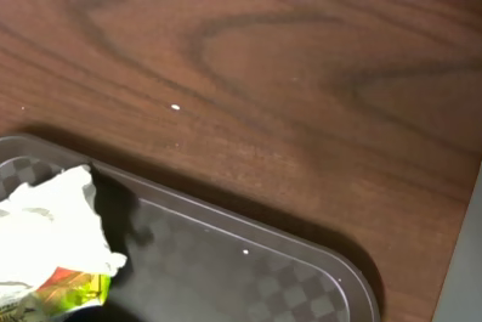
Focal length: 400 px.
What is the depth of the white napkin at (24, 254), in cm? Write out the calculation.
True size ≈ 6.0 cm
Opposite edges: (7, 200), (36, 288)
Apparent size = √((36 - 7)² + (288 - 200)²) = 93 px
Distance = focal length · true size / apparent size = 400 · 6.0 / 93 = 25.8 cm
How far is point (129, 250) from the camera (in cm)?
26.7
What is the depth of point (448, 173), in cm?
24.6
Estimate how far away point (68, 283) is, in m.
0.253
